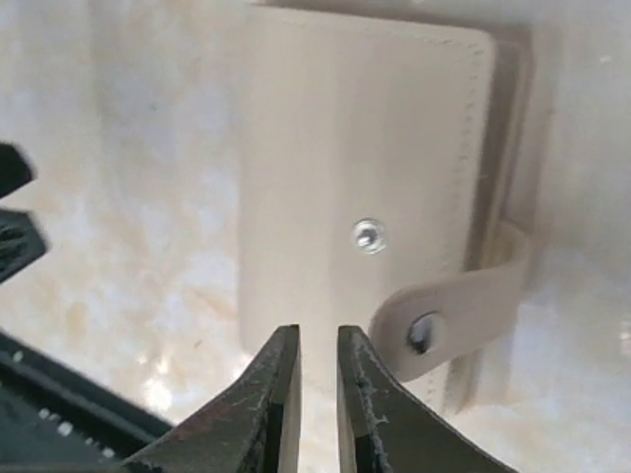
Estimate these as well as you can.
Prompt: So how far away from us is the surface at <365, 268> in this picture, in cm?
Response: The surface at <365, 268> sits about 17.3 cm away.

Prompt: How far do you reckon the surface at <365, 268> is from the card holder seen at <362, 176>, in cm?
Response: It comes to 2.4 cm.

Prompt: How far back from the lens is the card holder seen at <362, 176>, in cm?
Response: Roughly 16.7 cm.

Prompt: Camera-to-surface at <628, 400> range, in cm?
Response: 16.0 cm, roughly.

